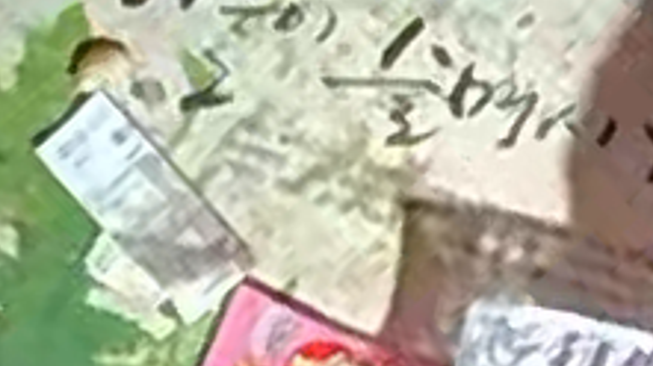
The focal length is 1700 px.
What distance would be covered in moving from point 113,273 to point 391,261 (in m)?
0.096

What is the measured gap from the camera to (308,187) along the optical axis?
0.594m

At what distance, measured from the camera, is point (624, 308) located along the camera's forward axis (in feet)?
1.890

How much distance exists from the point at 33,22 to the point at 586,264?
211 mm

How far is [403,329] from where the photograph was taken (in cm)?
58.1

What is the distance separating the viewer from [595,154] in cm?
59.1

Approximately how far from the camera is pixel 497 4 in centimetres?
60.5

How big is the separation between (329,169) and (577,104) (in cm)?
9.0

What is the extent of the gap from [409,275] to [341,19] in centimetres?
9.6

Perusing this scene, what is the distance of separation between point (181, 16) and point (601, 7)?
0.489 feet

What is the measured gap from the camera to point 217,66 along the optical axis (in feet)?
1.979

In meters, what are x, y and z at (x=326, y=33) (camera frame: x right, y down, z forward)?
(0.000, -0.053, 0.606)

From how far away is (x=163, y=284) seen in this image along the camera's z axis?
578 millimetres

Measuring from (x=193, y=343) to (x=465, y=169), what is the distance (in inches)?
4.42

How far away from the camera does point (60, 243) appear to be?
0.592 m

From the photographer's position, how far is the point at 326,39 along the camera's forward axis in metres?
0.606

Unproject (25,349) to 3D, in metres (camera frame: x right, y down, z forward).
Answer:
(-0.104, 0.058, 0.586)

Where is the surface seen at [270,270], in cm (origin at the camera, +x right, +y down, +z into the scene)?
(-1.9, 3.0, 58.7)
